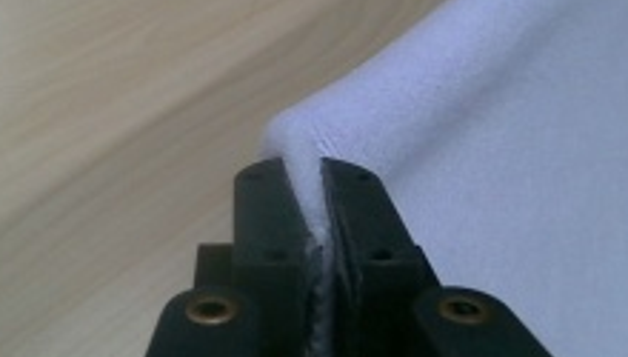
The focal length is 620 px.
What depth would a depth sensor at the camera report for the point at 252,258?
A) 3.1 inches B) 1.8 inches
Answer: A
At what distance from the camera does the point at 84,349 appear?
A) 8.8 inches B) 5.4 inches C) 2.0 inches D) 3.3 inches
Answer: A
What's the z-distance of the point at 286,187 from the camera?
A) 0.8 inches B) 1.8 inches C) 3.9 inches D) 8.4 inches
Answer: C
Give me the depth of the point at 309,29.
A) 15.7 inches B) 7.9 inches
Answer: A
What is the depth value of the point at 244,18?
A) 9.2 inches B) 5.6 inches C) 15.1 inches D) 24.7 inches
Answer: C
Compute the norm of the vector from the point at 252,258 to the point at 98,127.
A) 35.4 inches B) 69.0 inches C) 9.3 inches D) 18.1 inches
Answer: C
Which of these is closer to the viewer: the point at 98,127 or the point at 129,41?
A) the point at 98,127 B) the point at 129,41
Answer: A
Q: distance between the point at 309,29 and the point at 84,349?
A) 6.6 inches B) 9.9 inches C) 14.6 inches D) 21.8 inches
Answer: B
